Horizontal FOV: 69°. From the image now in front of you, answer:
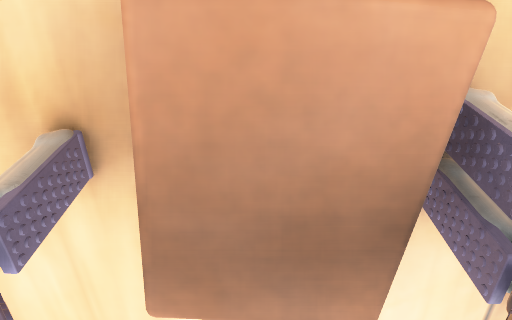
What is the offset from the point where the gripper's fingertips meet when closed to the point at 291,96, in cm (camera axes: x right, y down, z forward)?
(0.5, -0.8, -6.4)

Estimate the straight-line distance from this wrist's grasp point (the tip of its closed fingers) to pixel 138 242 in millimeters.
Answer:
65

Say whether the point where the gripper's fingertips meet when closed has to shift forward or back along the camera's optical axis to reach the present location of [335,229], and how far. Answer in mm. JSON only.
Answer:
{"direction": "back", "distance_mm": 49}

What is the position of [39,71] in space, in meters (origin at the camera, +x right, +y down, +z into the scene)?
(-0.068, -0.028, 0.117)

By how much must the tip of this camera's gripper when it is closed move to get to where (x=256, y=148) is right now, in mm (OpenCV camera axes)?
(-1, 1, -59)

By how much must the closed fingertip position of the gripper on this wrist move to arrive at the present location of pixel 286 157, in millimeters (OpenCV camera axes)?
(5, 2, -58)

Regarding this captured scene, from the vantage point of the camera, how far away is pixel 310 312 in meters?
0.095

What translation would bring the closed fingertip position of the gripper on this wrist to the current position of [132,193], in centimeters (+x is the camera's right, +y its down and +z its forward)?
(-4.7, 1.6, 1.1)

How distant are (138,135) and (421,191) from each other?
0.189ft

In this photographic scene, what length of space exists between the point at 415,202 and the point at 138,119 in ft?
0.191

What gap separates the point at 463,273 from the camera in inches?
6.56

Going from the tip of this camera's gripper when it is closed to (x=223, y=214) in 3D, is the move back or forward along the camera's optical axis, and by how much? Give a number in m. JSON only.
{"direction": "back", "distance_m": 0.052}

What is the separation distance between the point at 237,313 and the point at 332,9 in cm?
7.4

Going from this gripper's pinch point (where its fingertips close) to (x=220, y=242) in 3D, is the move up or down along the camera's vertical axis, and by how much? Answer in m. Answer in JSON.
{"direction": "down", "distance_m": 0.021}

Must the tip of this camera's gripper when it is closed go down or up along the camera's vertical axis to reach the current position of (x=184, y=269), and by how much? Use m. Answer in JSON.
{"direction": "down", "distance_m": 0.028}

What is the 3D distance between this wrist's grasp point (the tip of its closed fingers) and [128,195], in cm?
5.3

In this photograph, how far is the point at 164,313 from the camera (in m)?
0.094

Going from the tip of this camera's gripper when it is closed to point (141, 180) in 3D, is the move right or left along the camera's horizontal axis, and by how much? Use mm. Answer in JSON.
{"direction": "left", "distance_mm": 24}

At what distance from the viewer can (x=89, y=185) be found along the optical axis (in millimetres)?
139

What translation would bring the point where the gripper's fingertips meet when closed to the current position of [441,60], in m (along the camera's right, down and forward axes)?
(0.031, -0.014, -0.067)
